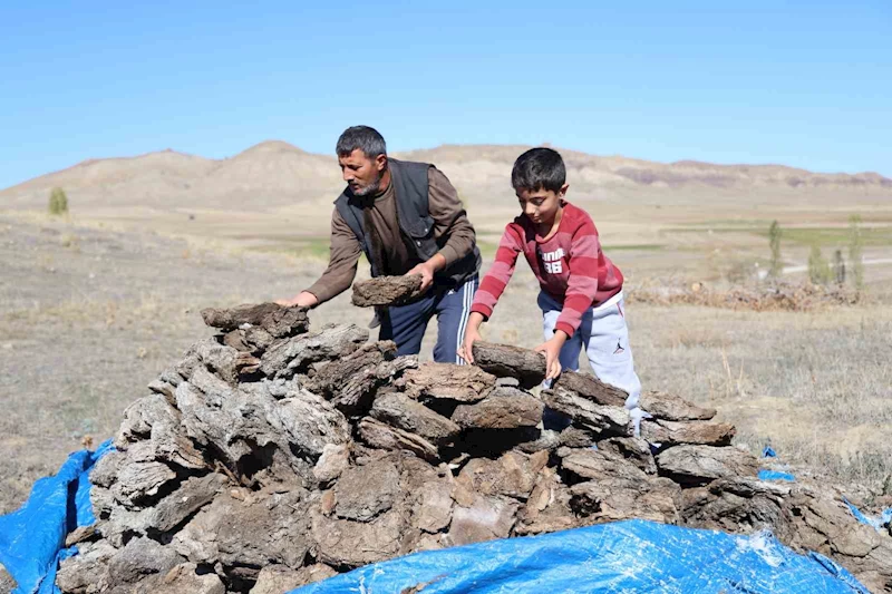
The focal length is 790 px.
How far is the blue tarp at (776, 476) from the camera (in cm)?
421.9
